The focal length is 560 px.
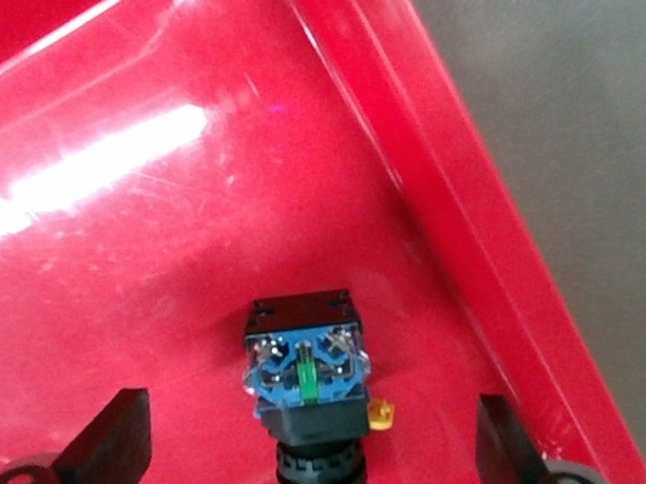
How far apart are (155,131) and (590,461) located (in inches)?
6.82

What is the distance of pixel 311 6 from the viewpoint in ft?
0.506

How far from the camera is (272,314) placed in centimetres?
17.2

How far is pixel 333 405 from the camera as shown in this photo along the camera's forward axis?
6.48 inches

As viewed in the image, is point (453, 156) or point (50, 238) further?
point (50, 238)

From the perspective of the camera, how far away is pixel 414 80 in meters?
0.140

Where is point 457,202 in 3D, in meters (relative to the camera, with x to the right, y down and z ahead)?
(0.037, -0.011, 0.149)

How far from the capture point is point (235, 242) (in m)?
0.180

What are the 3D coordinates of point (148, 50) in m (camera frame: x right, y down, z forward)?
(-0.051, -0.056, 0.163)

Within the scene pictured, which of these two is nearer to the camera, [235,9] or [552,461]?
[235,9]

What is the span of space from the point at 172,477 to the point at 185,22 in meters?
0.155

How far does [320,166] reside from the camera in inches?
6.86

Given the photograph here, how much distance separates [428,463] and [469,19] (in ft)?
0.511

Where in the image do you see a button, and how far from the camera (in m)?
(307, 400), 0.164 m

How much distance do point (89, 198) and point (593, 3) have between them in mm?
168

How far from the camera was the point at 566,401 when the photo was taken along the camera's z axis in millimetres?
168

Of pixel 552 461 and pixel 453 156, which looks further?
pixel 552 461

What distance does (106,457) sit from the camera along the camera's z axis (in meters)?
0.128
